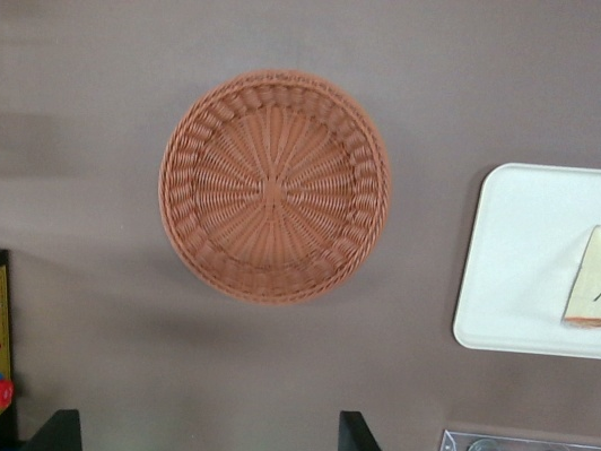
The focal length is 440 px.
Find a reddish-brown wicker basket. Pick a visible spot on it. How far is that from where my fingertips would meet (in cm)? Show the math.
Where the fingertips would meet: pixel (213, 417), depth ≈ 16.3 cm
Reddish-brown wicker basket: pixel (277, 183), depth ≈ 59.3 cm
Ahead = object depth − fingertip depth = 59.3 − 16.3 = 43.0 cm
Right of the fingertips ≈ 5.5 cm
Down from the fingertips ≈ -17.9 cm
Total distance = √(ahead² + right² + down²) = √(43.0² + 5.5² + (-17.9)²) = 46.9 cm
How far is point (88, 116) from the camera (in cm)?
59.3
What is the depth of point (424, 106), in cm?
56.7
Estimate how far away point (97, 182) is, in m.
0.617
